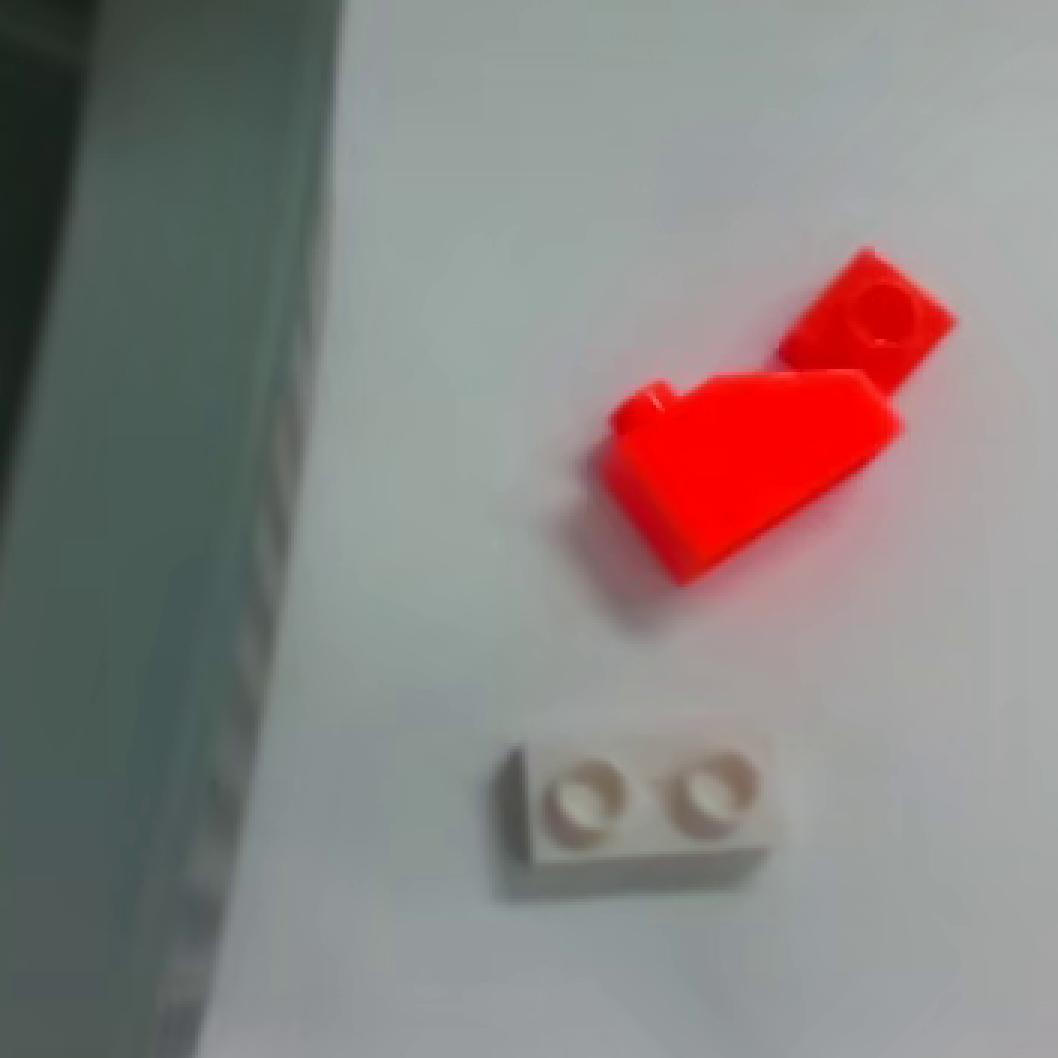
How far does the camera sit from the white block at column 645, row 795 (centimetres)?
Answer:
22 cm.
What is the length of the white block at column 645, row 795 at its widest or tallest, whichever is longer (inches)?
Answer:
Around 1 in, longest side.
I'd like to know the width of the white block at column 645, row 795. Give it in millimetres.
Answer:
Somewhere near 15 mm.
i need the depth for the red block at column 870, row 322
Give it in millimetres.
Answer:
The camera is 237 mm from the red block at column 870, row 322.
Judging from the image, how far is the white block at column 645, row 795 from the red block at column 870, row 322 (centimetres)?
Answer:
Roughly 7 cm in a straight line.
